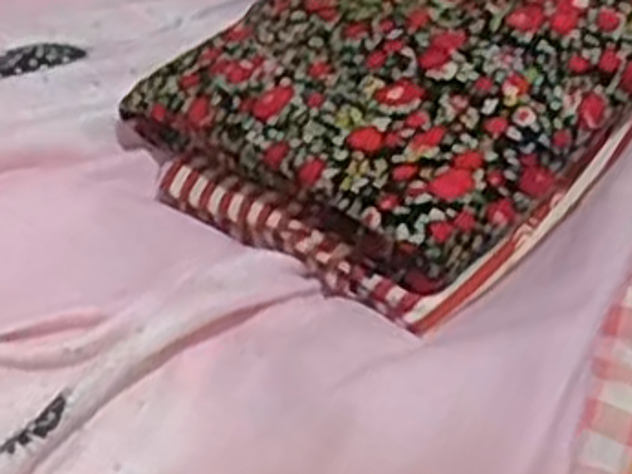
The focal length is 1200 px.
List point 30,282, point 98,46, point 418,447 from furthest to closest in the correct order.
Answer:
point 98,46 → point 30,282 → point 418,447

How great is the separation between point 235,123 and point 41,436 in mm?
171

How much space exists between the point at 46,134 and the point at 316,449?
0.820ft

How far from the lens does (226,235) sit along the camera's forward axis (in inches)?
21.89

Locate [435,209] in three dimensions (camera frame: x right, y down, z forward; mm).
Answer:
(49, -11, 496)

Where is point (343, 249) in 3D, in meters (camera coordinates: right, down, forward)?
(0.012, 0.006, 0.527)

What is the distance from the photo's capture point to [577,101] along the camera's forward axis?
21.62 inches

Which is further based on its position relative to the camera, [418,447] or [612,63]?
[612,63]

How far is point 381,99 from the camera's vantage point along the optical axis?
541 mm

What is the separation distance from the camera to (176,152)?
59.1 centimetres

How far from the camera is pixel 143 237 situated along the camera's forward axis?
56.9 centimetres

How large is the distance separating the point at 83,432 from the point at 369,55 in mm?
219

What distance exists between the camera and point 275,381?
18.62 inches

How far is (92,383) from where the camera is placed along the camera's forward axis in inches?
18.41

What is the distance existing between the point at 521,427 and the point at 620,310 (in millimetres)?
97

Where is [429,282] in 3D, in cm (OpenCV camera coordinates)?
(4.7, 1.9, 49.9)

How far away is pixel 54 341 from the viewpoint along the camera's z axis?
51.5 centimetres

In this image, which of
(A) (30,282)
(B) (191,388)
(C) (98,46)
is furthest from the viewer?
(C) (98,46)

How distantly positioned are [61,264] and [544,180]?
0.734 feet

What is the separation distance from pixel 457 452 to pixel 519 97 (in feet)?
0.590

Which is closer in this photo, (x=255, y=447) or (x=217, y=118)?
(x=255, y=447)

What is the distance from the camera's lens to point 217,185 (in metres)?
0.572

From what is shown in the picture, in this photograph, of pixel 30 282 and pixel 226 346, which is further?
pixel 30 282
